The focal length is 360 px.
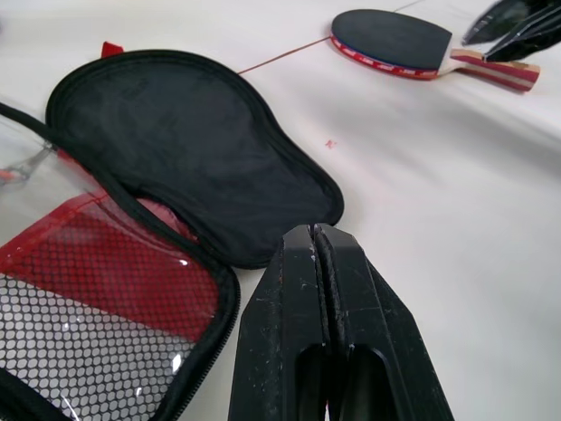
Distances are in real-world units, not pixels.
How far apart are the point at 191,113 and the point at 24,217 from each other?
0.471 ft

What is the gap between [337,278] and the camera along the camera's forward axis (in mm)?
69

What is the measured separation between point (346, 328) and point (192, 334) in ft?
0.473

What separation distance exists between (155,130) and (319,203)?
0.458ft

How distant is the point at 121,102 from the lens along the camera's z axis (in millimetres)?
292

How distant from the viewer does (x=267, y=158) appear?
0.894 feet

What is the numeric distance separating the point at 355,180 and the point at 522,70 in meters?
0.259

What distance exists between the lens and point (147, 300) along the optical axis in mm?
191

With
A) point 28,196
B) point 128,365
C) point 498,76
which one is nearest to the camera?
point 128,365

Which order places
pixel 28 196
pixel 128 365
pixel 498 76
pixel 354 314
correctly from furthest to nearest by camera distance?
pixel 498 76 → pixel 28 196 → pixel 128 365 → pixel 354 314

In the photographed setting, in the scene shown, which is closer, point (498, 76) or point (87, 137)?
point (87, 137)

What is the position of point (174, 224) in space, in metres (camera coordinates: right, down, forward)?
(-0.067, 0.009, 0.225)

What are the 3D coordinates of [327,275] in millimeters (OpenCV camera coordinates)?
(9, 13, 72)

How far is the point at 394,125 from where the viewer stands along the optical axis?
0.324 meters

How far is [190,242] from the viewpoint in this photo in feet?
0.716

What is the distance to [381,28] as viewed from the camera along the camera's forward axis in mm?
437

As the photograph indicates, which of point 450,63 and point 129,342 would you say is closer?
point 129,342

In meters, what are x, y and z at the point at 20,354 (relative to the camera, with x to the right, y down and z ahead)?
(-0.119, 0.066, 0.160)

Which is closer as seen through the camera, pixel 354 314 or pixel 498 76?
pixel 354 314

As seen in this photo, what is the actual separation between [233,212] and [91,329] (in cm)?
10.6

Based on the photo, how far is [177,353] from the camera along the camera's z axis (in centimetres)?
17.6

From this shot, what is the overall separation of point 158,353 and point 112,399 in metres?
0.027

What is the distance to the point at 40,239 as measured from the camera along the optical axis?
0.652 ft
